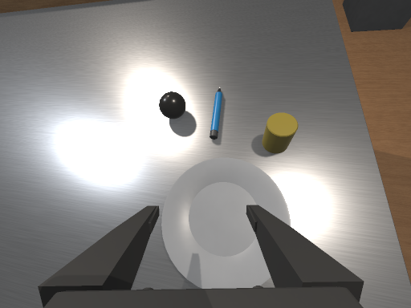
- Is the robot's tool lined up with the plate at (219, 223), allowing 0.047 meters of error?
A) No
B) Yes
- A)
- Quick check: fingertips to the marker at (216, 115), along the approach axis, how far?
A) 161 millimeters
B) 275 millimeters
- B)
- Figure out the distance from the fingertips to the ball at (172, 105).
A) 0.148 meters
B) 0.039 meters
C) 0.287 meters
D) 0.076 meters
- C)
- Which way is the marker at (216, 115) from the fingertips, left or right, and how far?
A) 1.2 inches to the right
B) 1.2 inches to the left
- A)
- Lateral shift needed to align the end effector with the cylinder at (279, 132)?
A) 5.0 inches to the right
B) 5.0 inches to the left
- A)
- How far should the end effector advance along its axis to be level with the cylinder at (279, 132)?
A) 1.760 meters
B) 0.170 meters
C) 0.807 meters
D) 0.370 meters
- B)
